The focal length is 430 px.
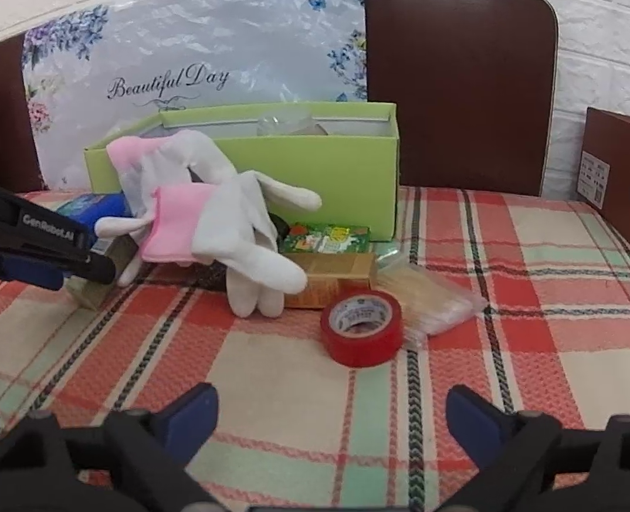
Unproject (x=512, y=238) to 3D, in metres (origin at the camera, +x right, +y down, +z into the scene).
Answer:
(0.169, -0.016, 0.349)

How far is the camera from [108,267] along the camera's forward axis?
0.258 m

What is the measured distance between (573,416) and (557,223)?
0.236 m

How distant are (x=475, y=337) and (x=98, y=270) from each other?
9.24 inches

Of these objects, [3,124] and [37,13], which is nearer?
[37,13]

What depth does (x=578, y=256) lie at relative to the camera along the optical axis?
31.9cm

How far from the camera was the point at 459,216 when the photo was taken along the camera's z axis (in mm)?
388

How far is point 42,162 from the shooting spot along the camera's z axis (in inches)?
21.78

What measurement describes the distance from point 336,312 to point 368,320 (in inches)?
0.76

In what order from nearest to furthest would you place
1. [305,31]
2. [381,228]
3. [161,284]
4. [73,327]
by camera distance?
[73,327] < [161,284] < [381,228] < [305,31]

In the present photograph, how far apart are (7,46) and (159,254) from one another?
0.528m

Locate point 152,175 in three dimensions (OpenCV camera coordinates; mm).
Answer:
(-129, -65, 327)

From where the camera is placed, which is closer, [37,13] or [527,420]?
[527,420]

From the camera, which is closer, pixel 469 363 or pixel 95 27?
pixel 469 363

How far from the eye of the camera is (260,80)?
1.506ft

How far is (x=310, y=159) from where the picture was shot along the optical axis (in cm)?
32.3

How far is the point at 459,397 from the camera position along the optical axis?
118 millimetres

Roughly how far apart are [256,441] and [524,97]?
429mm

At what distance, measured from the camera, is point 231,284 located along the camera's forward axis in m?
0.265

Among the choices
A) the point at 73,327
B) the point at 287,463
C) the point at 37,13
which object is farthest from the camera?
the point at 37,13

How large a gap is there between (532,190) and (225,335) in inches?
15.16

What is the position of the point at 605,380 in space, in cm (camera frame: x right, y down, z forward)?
(16.8, 7.0, 20.4)

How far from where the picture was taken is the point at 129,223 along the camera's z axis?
0.275 meters
